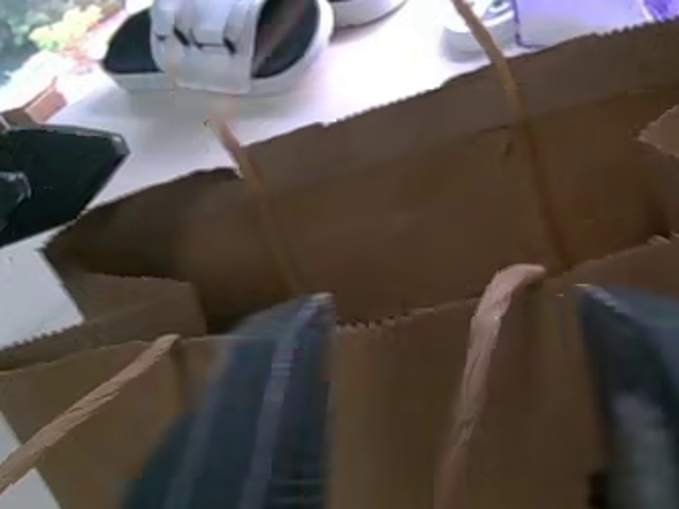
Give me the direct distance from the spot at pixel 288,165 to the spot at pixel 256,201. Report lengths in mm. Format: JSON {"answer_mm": 14}
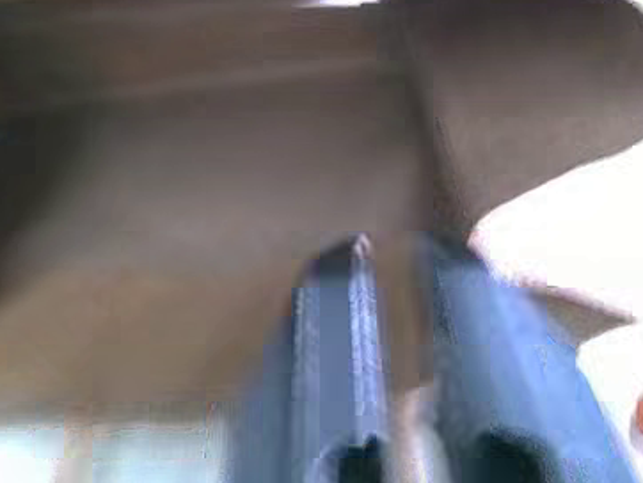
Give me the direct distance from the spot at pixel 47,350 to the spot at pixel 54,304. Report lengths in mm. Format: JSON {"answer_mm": 10}
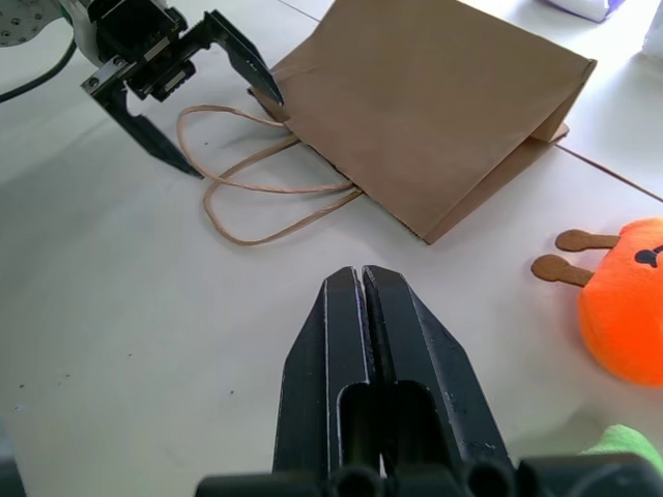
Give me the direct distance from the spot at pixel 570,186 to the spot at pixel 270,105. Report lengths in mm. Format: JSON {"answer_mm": 229}
